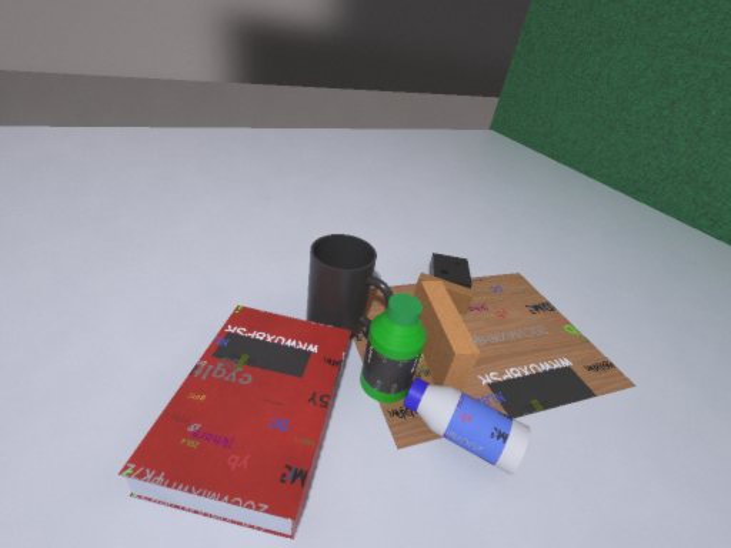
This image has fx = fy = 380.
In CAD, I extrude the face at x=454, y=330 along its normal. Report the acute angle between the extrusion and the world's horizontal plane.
89 deg
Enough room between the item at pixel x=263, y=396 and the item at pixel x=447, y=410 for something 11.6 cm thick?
nope
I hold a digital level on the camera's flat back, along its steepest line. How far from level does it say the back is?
54 deg
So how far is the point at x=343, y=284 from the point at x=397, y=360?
9.4 cm
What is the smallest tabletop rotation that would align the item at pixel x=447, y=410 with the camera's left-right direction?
29 deg
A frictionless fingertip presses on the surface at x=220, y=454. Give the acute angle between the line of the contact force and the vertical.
0 deg
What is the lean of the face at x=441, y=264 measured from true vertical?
89 deg
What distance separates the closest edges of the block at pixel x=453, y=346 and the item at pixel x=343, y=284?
4.1 cm
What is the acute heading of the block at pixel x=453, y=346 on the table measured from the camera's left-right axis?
80 deg
